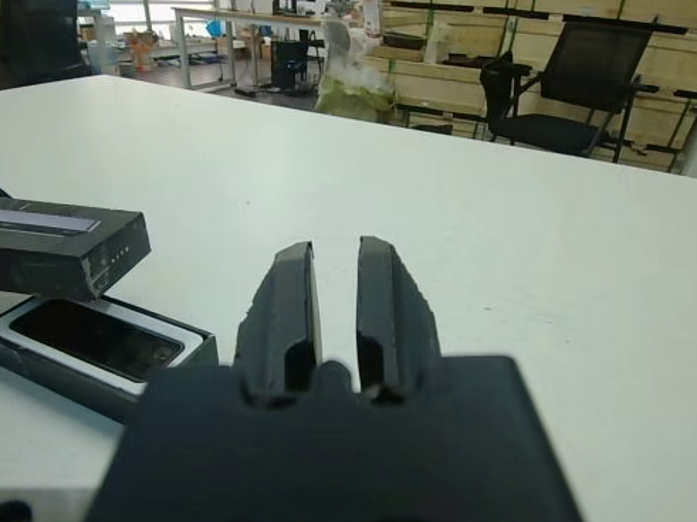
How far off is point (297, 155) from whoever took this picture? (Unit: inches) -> approx. 21.1 in
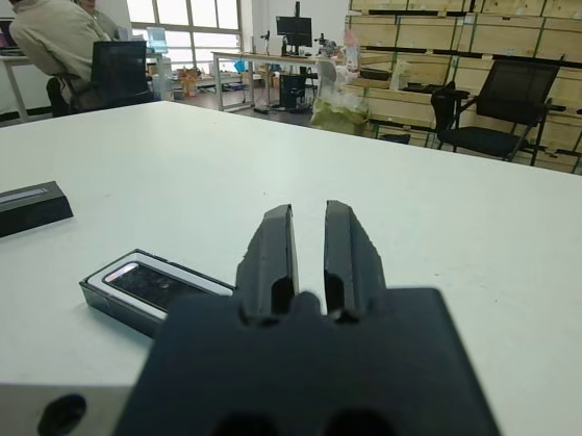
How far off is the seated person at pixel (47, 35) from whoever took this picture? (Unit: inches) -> approx. 73.1 in
